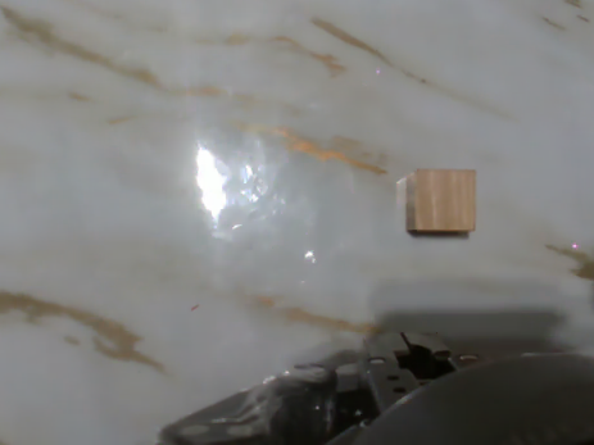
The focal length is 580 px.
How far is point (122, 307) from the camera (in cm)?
31.2
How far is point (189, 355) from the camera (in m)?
0.31
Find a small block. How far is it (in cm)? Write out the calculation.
Position in the image: (441, 200)
Edges: (441, 169), (441, 232)
Size in pixels = 232 − 169 = 63 px
True size ≈ 3.1 cm
Distance = focal length × true size ÷ size in pixels = 580 × 3.1 ÷ 63 = 28.5 cm
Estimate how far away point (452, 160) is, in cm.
31.5
